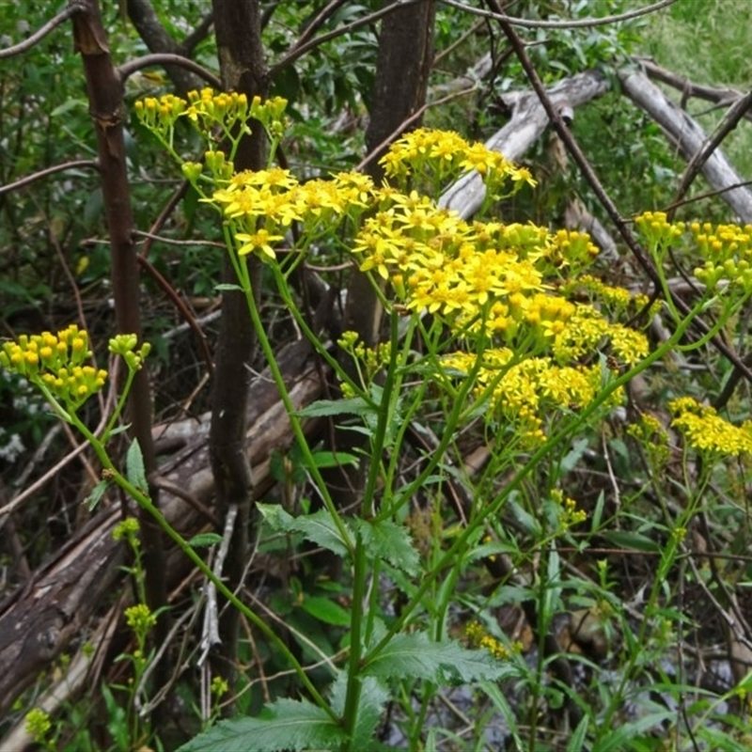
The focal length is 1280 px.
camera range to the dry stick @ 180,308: 177.4 centimetres
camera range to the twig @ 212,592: 181.4 centimetres
